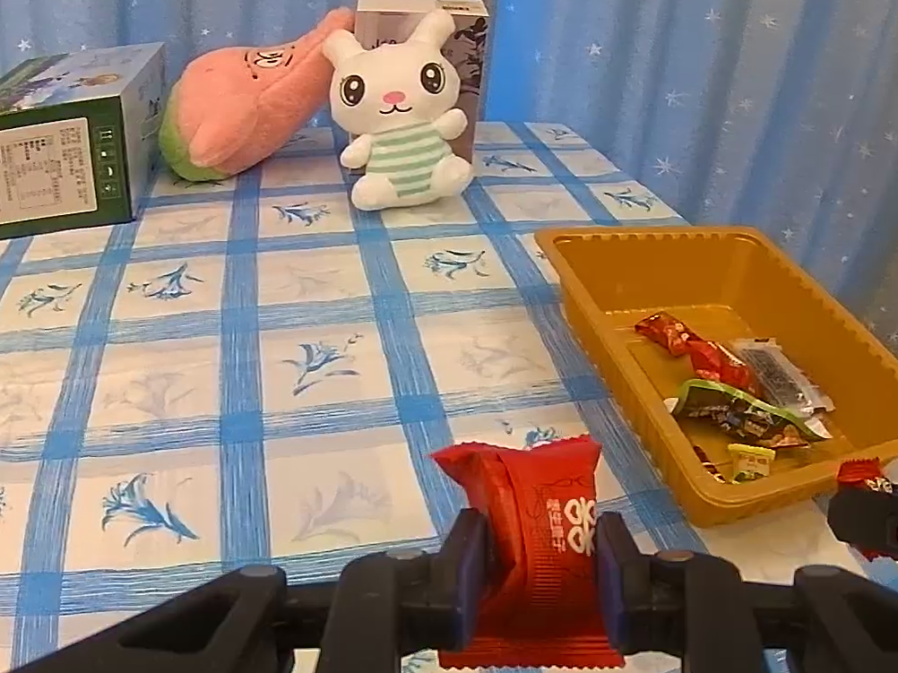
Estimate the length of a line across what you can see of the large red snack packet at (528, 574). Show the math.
True span ≈ 5.1 cm
Opposite edges: (524, 451), (531, 666)
Span in the image = √((531 − 524)² + (666 − 451)²) = 215 px
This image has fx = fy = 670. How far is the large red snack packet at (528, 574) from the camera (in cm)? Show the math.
Distance from the camera = focal length × true span / span in the image = 670 × 5.1 / 215 = 15.9 cm
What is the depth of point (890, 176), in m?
1.040
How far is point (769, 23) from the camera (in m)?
0.816
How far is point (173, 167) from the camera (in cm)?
60.7
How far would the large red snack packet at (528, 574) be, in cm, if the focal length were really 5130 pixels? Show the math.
Distance from the camera = focal length × true span / span in the image = 5130 × 5.1 / 215 = 121.7 cm
